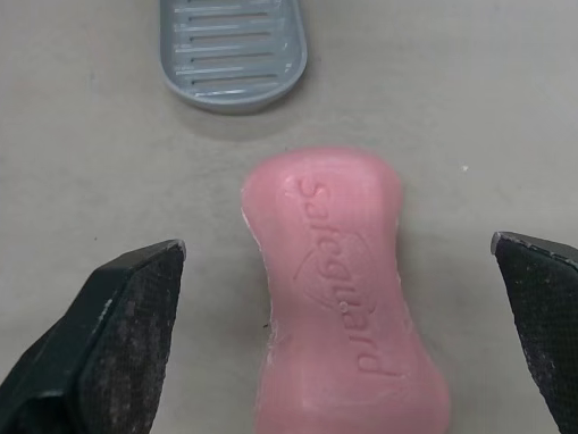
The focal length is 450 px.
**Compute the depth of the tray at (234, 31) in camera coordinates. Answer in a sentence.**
Looking through the camera, the tray at (234, 31) is about 7.7 in away.

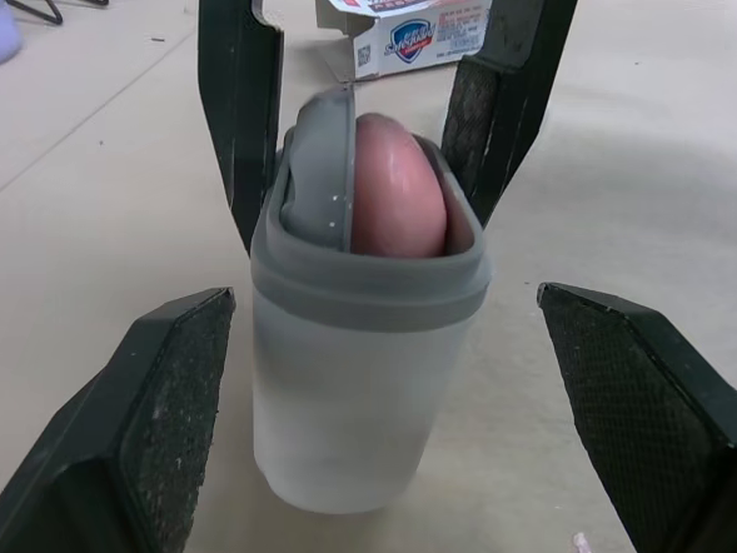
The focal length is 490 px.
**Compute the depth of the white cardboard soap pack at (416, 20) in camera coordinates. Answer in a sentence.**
Looking through the camera, the white cardboard soap pack at (416, 20) is about 10.6 in away.

